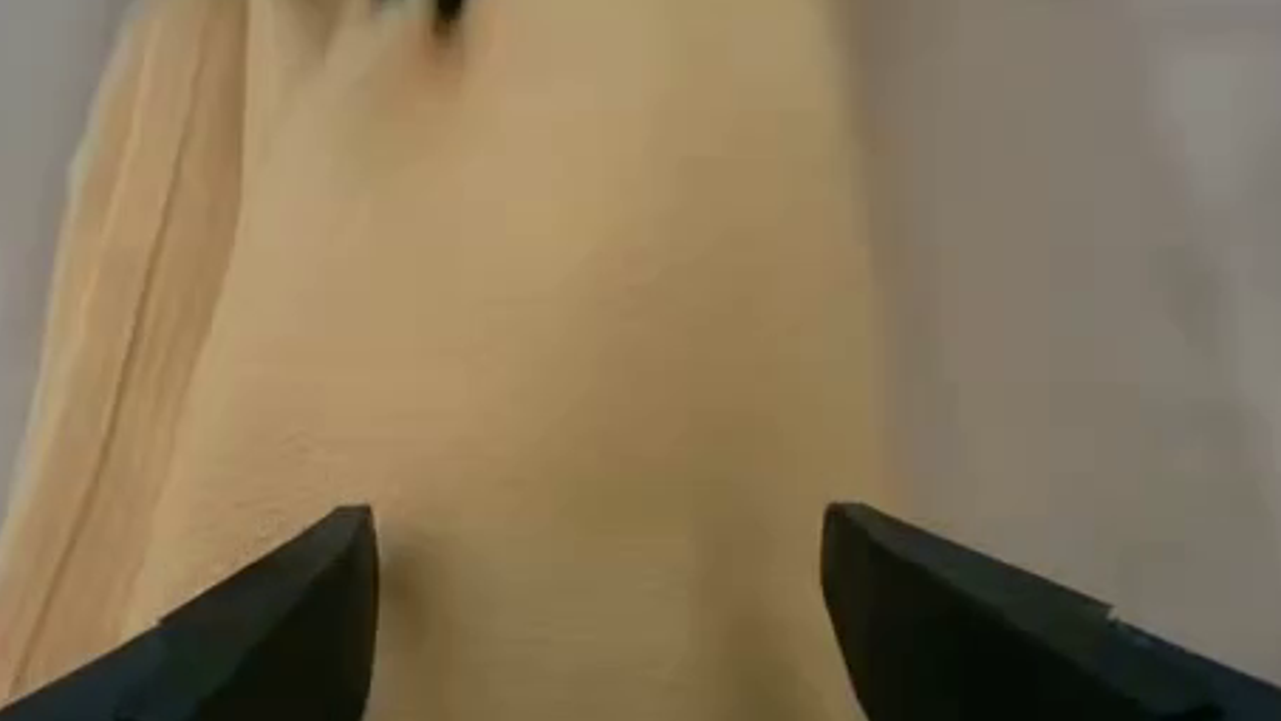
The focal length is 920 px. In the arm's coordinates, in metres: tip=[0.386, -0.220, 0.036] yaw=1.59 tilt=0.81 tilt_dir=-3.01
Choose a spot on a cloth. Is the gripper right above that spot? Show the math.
Cloth: at (465, 275)
Going straight down, the gripper lands at: (609, 625)
Error right in the image ≈ -0.022 m
Error up in the image ≈ 0.059 m
Image right, in the arm's axes = (cos(yaw), sin(yaw)) = (cos(1.59), sin(1.59)) = (-0.019, 1.000)
Image up, in the arm's axes = (-sin(yaw), cos(yaw)) = (-1.000, -0.019)
Move = error right * image right + error up * image up = -0.022 * (-0.019, 1.000) + 0.059 * (-1.000, -0.019) = (-0.059, -0.023) m
Goal = tip + move = (0.386, -0.220) + (-0.059, -0.023) = (0.327, -0.243) m
Distance to move = sqrt((-0.059)^2 + (-0.023)^2) = 0.063 m
Lined up (within 0.02 m)? 0.063 >= 0.02, so no
